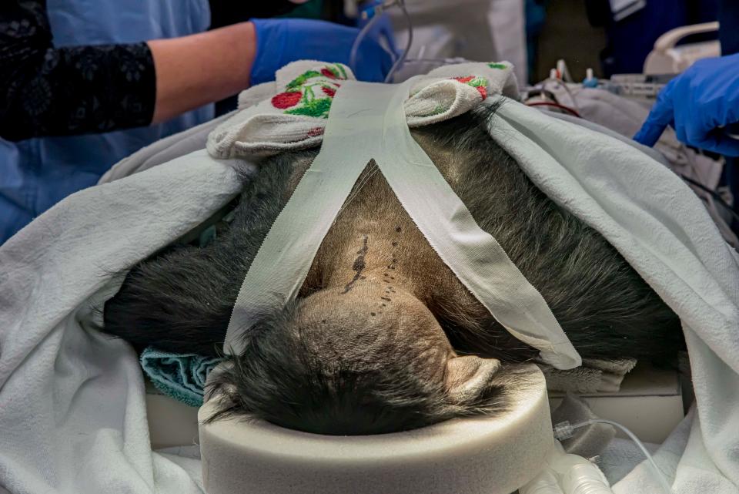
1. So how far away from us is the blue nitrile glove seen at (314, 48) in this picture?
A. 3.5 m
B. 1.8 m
B
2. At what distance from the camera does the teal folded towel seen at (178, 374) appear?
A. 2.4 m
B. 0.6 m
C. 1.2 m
C
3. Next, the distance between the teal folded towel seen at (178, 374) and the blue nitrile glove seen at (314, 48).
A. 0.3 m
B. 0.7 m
B
